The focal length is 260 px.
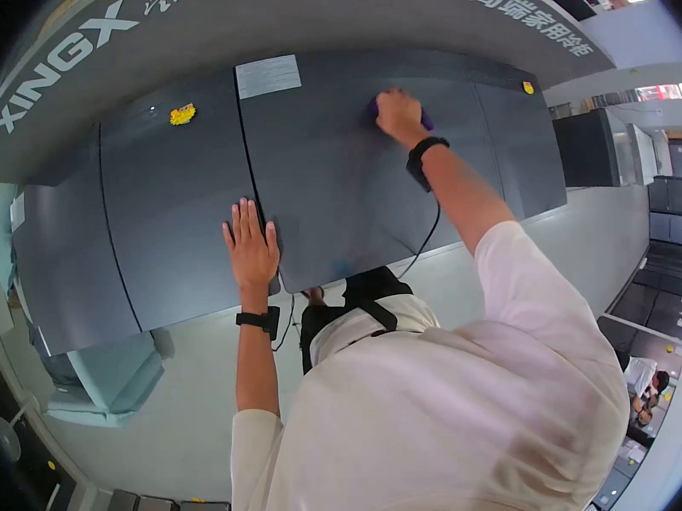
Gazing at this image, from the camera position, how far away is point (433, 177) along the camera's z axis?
357 mm

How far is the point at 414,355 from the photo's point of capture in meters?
0.293

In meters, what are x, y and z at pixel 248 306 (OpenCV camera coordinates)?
(-0.171, 0.092, 0.456)

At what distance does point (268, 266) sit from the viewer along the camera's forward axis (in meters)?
0.482

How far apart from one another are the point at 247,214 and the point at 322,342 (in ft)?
1.019

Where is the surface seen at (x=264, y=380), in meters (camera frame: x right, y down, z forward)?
(-0.133, 0.213, 0.400)

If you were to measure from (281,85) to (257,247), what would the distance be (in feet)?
1.117

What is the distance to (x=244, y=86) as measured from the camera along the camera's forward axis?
0.442 m

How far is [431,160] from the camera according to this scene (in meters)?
0.356

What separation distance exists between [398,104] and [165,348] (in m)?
1.614

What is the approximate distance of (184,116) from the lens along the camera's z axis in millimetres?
418

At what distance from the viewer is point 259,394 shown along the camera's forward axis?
380 mm

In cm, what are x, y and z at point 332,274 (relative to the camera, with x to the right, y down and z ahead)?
(-1.8, 4.1, 54.7)

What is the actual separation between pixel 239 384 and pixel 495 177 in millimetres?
766

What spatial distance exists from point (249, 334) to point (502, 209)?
44.0 centimetres

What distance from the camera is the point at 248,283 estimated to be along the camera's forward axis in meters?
0.464

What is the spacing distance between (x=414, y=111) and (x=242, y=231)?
1.296 ft

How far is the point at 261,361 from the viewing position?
1.366ft
